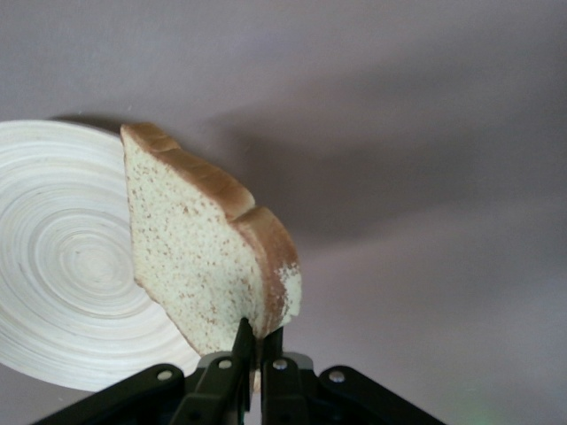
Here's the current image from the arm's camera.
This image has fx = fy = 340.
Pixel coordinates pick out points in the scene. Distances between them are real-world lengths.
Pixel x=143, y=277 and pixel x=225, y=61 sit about 179 mm from each other.
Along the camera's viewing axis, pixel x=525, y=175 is 313 mm out.
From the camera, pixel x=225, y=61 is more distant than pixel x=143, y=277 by 68 mm.
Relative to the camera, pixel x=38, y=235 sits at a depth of 323 mm.
